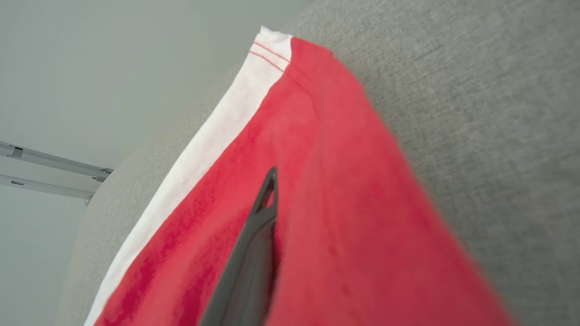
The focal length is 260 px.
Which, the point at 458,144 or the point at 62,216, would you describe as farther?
the point at 62,216

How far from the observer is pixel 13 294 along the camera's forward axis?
0.69 m

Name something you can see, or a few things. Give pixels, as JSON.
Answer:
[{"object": "shorts", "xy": [363, 228]}]

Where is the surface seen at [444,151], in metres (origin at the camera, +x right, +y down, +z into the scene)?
(0.053, -0.004, 0.092)

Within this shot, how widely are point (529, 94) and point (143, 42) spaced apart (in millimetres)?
613

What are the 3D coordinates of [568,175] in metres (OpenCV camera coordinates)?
(0.074, 0.003, 0.070)

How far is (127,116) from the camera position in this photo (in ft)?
2.38

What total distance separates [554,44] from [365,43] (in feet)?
0.24

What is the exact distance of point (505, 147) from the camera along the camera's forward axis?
8.1 centimetres

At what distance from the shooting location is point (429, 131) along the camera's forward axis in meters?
0.10

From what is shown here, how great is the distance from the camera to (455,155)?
0.292 feet

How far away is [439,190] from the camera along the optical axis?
0.09 meters

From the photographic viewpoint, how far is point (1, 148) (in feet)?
2.43

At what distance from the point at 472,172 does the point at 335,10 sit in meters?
0.13

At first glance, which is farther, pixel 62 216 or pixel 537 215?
pixel 62 216

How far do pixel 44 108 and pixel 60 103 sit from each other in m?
0.06

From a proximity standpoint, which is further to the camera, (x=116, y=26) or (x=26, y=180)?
(x=26, y=180)

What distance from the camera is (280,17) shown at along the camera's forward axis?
49.2 centimetres
